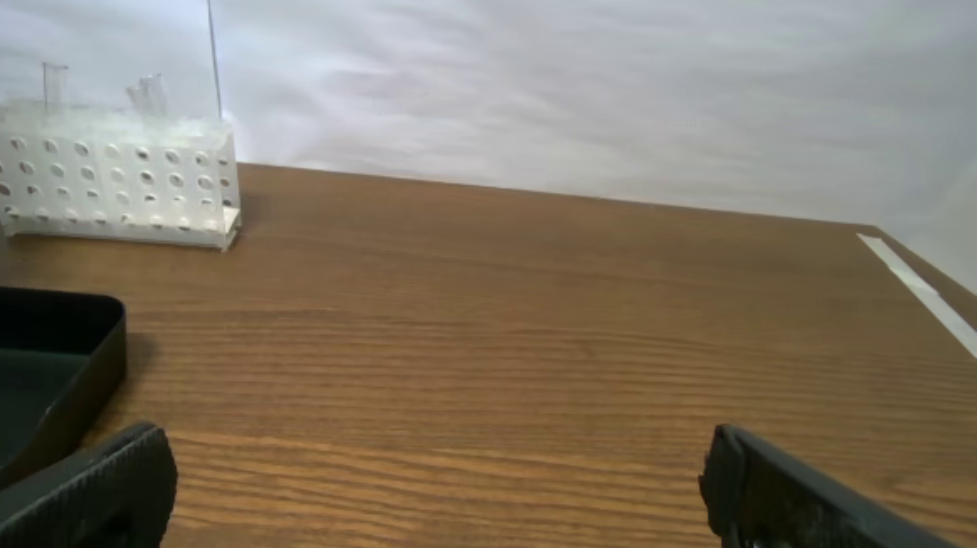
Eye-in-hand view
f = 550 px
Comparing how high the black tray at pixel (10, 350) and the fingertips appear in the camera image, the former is higher.
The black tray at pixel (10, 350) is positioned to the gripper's left.
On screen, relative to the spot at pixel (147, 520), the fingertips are higher.
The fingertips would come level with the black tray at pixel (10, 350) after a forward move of 20.0 centimetres.
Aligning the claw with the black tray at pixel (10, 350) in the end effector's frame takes 26.5 centimetres left and 11.8 centimetres down.
